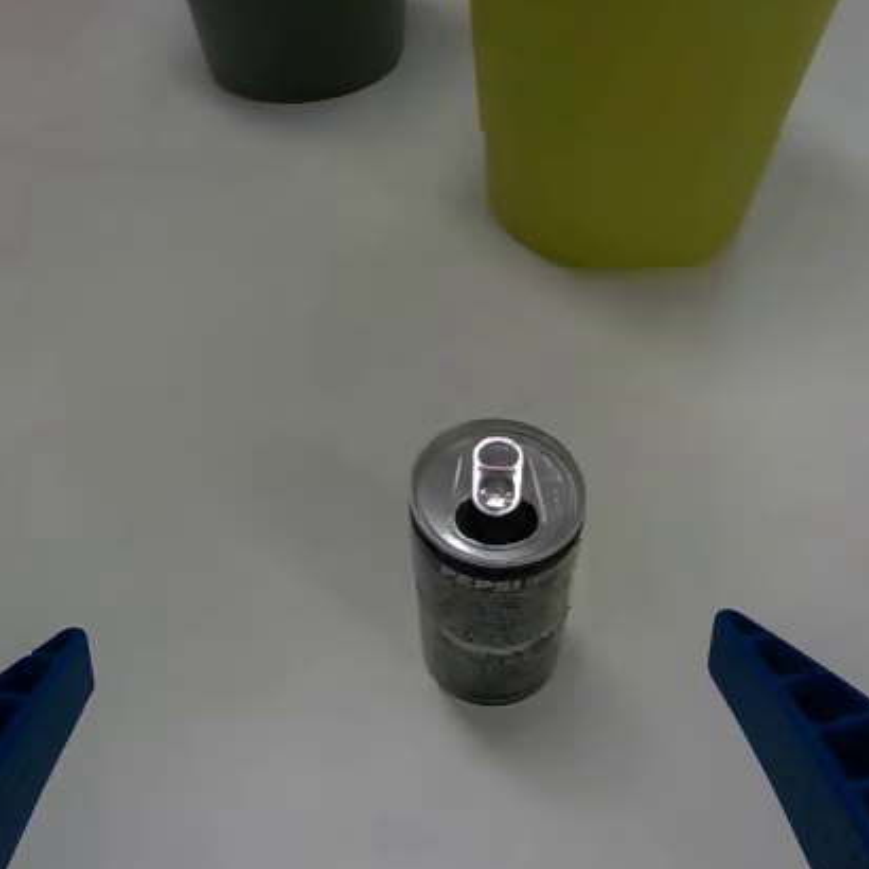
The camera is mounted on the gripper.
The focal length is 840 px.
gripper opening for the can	1.9 in.
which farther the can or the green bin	The green bin.
